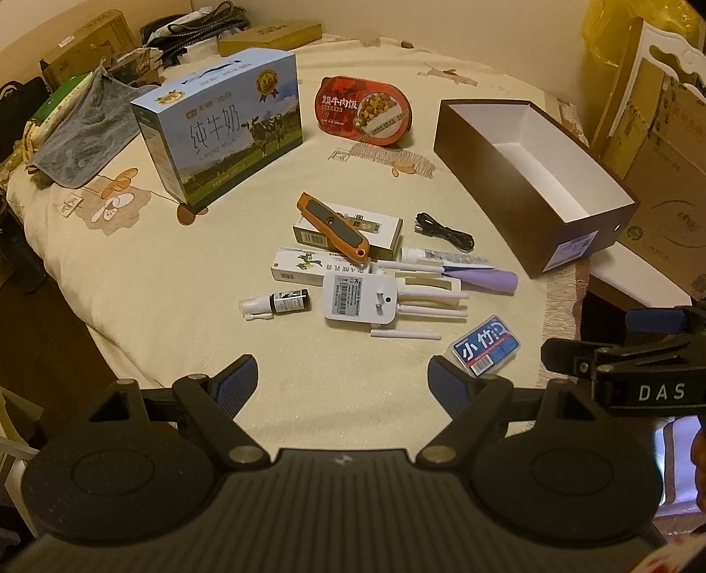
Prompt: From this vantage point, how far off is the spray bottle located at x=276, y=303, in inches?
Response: approximately 15.9 inches

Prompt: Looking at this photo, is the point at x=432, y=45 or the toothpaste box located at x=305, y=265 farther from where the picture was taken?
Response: the point at x=432, y=45

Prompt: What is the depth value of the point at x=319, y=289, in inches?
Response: approximately 17.2 inches

